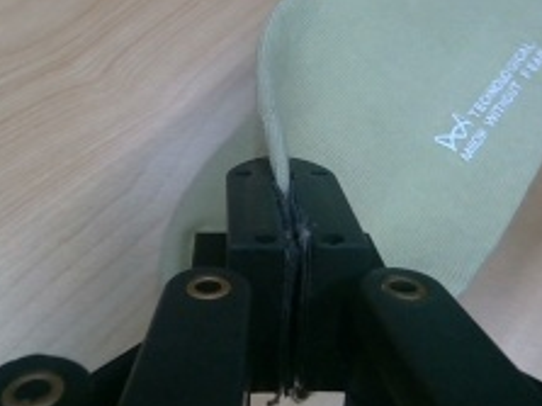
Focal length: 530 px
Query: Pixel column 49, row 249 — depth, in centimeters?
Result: 19.1 cm
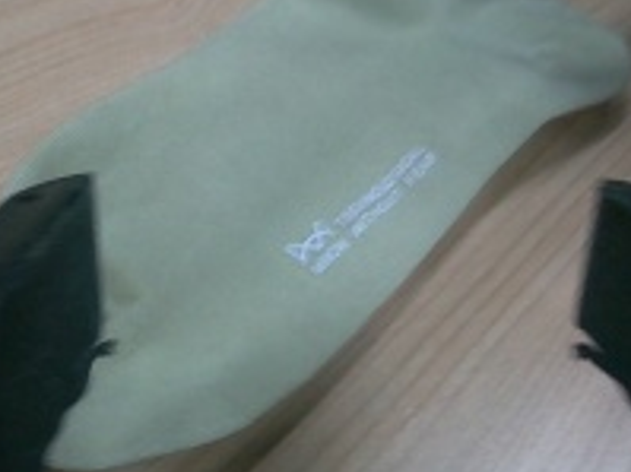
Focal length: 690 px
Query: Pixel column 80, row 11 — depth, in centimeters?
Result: 18.3 cm
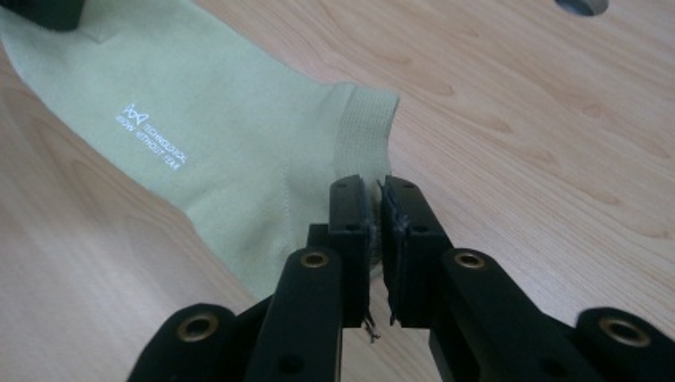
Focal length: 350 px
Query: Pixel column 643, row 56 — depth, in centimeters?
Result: 28.2 cm
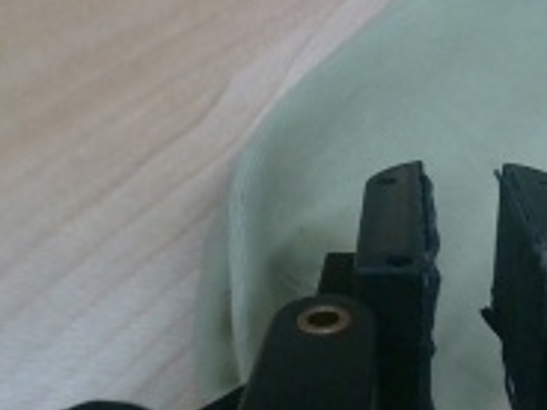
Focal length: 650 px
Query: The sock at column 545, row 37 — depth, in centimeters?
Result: 15.5 cm
